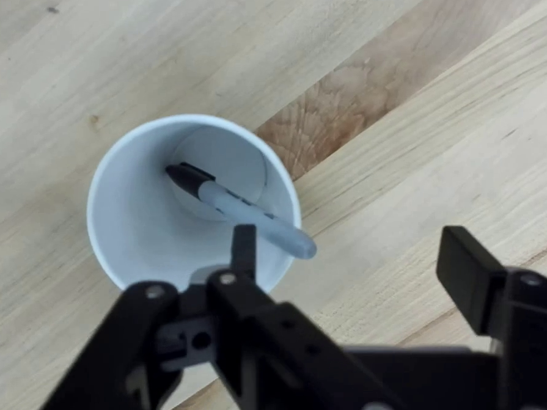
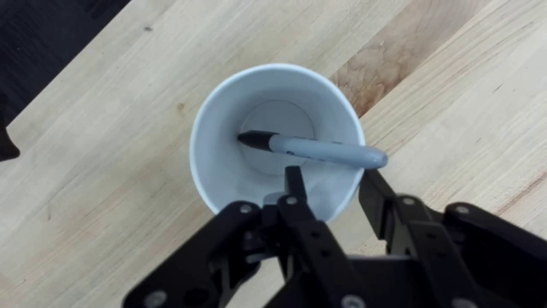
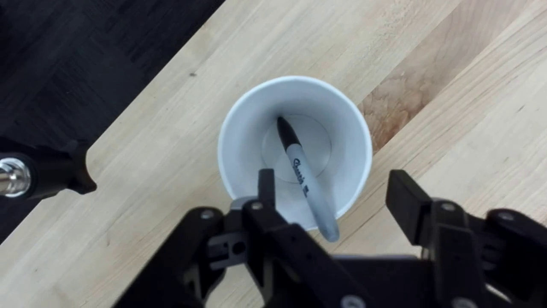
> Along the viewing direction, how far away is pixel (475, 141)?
0.273 m.
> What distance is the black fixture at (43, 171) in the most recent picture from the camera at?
0.164 m.
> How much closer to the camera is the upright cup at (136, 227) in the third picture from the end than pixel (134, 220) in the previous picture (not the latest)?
0.051 m.
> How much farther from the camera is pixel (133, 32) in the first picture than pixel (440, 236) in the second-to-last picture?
0.169 m.
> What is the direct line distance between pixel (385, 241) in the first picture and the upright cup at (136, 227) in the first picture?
0.167 m.
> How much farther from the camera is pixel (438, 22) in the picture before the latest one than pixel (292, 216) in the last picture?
0.050 m.
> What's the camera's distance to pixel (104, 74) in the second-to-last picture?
0.257 m.
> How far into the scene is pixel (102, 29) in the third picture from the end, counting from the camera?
0.265 m.
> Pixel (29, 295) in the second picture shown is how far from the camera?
0.282 m.
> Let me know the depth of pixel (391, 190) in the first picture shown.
0.296 m.
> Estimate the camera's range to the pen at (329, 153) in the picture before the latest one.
0.156 m.
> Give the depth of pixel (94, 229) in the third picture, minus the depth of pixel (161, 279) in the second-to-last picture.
0.222 m.
